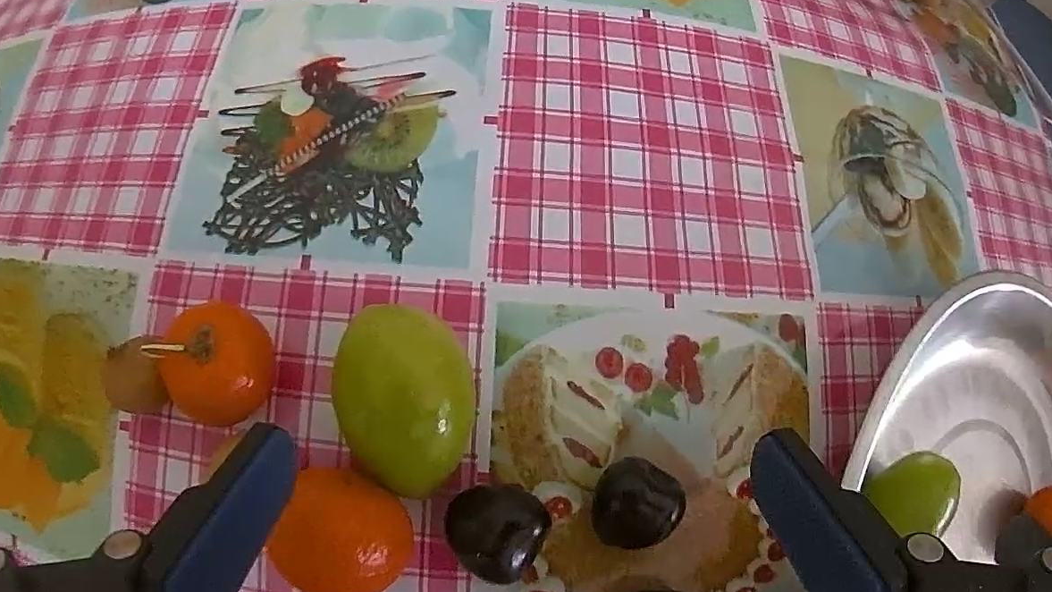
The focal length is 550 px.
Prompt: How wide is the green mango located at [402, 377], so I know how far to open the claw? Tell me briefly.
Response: 38 millimetres or so.

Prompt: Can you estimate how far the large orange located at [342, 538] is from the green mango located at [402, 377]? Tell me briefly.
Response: Looks like 44 millimetres.

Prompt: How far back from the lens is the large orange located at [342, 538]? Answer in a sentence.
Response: It's 119 millimetres away.

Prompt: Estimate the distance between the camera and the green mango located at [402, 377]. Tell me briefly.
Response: 134 millimetres from the camera.

